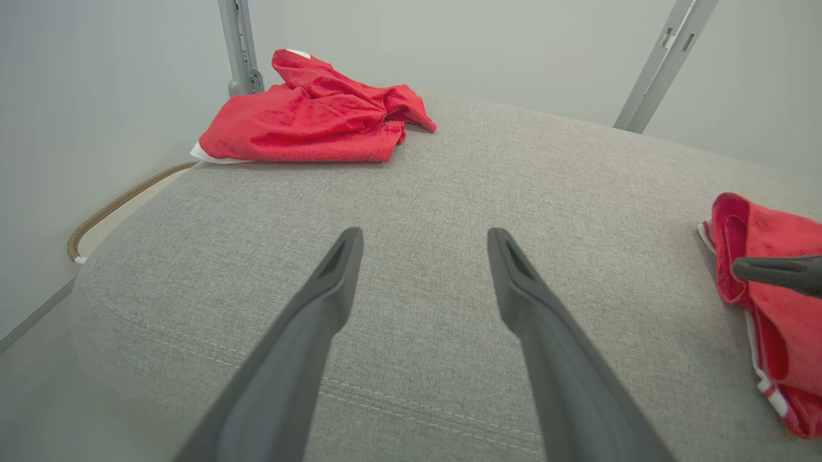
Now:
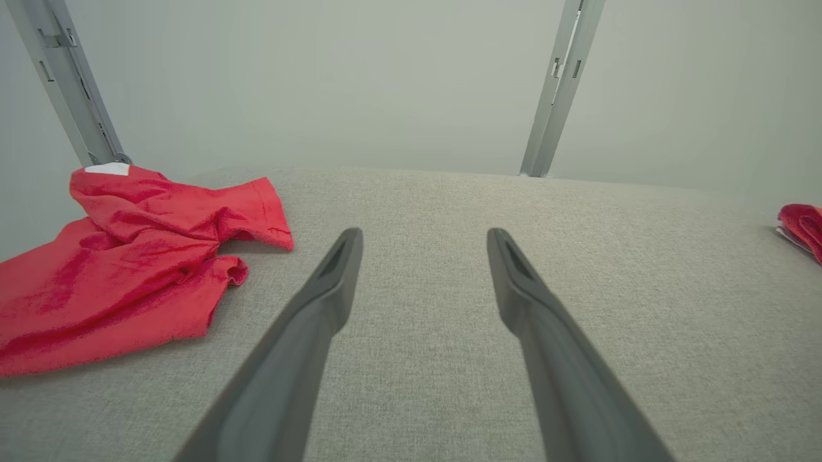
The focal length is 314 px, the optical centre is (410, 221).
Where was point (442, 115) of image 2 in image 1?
[542, 70]
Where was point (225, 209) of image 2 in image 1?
[393, 90]
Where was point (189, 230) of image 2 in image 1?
[369, 97]
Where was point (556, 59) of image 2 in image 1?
[668, 29]
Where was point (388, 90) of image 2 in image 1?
[497, 39]
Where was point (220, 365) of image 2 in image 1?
[398, 180]
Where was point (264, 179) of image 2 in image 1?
[405, 85]
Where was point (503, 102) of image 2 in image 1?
[605, 66]
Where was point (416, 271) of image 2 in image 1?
[531, 160]
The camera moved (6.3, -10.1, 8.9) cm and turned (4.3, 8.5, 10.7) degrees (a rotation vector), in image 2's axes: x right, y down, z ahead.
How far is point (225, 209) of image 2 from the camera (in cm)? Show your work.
In image 1: (393, 90)
Lens distortion: small
Without the rotation = (393, 90) rotated by (-4.3, -8.5, -10.7) degrees = (325, 124)
Disparity in x = 325 - 225 = 100 px
Pixels from centre = 325 - 410 = -85 px
Depth = (focal length * move right - pixels from centre * move ahead) / disparity = (314 * 6.3 - (-85) * 8.9) / 100 = (1978.2 - (-756.5)) / 100 = 2734.7 / 100 = 27.3 cm
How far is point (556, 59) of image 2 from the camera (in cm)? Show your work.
In image 1: (668, 29)
Lens distortion: too large to triangulate
Depth by eye ~ 63.8 cm
